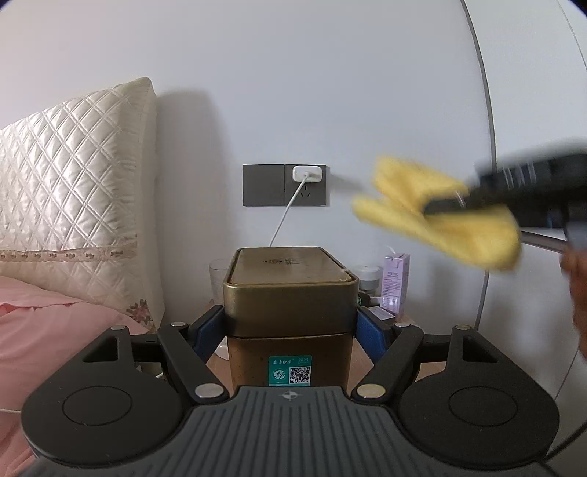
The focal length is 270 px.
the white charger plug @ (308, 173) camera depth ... 25.1 inches
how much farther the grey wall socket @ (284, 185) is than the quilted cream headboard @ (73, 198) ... 8.0 inches
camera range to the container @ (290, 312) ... 5.0 inches
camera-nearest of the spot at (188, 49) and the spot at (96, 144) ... the spot at (96, 144)
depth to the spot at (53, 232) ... 16.6 inches
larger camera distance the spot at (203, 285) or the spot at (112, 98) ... the spot at (203, 285)
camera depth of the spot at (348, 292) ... 5.1 inches
